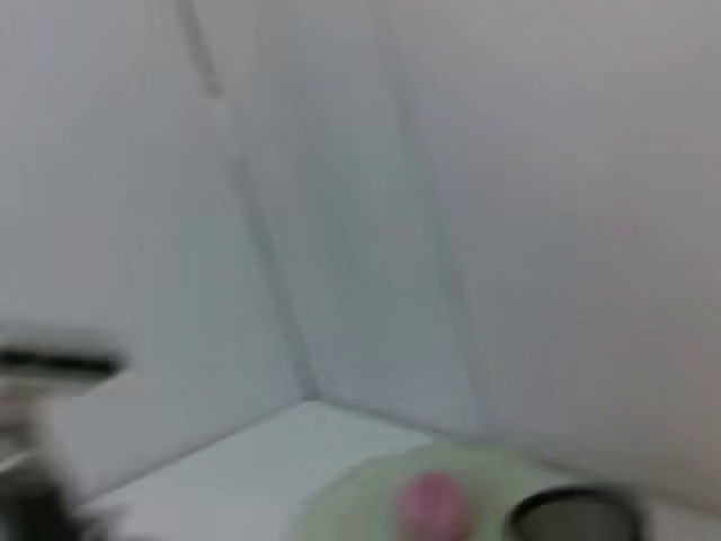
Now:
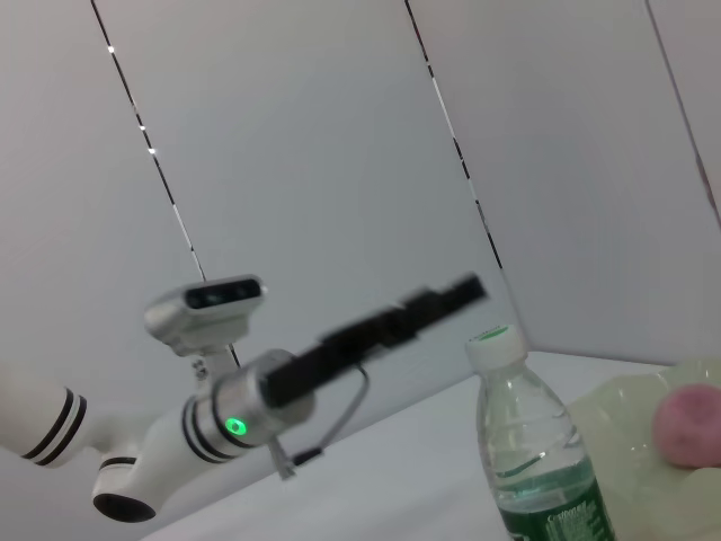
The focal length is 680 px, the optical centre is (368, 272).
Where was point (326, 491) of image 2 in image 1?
out of view
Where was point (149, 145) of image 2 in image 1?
out of view
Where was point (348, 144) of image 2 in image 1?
[124, 187]
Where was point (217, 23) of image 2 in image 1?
out of view
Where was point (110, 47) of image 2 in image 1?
out of view
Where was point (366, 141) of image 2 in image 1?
[144, 185]
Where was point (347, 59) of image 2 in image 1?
[129, 100]
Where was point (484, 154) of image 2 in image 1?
[263, 214]
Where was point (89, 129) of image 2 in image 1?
out of view
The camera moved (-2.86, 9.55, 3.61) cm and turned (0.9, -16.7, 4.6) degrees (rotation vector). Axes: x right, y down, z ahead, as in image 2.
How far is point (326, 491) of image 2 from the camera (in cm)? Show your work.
Same point in image 1: out of view, so can't triangulate
Depth ≈ 77.5 cm
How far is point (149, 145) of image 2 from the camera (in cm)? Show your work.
Same point in image 1: out of view, so can't triangulate
Depth ≈ 90.4 cm
